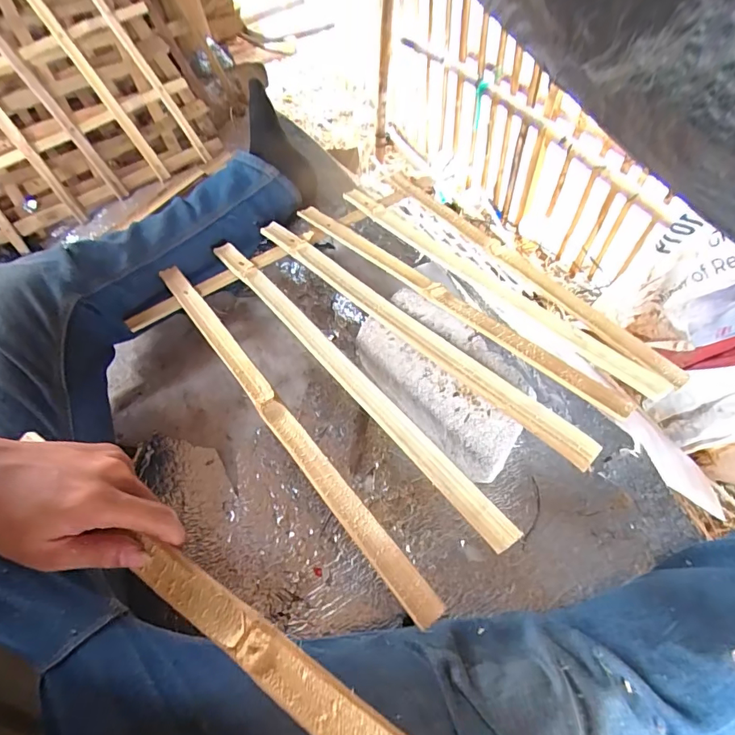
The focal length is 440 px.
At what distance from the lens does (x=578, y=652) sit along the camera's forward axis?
34.7 centimetres

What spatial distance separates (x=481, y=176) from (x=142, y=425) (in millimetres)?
1505

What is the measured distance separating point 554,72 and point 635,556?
1.028 metres

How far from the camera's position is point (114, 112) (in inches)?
29.85

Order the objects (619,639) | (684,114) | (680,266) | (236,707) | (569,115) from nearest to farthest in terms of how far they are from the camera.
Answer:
(236,707), (619,639), (684,114), (680,266), (569,115)

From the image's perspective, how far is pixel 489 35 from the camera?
129.8 centimetres

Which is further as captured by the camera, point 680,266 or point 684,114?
point 680,266

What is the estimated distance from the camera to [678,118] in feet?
2.392

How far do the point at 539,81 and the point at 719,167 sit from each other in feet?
2.147

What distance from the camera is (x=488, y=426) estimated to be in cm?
45.9

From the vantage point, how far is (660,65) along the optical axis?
746 millimetres

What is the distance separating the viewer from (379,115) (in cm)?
178.6

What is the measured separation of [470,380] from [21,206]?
0.788 m

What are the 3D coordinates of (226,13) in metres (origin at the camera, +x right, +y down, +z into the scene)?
(-0.352, -0.885, 1.113)

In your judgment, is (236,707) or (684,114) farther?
(684,114)

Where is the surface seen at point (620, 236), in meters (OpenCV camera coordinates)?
(0.724, -0.375, 1.273)

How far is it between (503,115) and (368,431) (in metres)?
1.254

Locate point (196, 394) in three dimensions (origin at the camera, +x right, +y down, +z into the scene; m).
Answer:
(-0.225, 0.035, 0.585)

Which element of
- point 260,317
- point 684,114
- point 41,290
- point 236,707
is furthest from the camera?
point 684,114

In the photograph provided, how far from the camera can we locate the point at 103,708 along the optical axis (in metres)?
0.303

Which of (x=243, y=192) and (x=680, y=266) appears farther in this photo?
(x=680, y=266)

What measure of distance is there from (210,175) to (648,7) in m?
0.796

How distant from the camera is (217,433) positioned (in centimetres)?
56.8
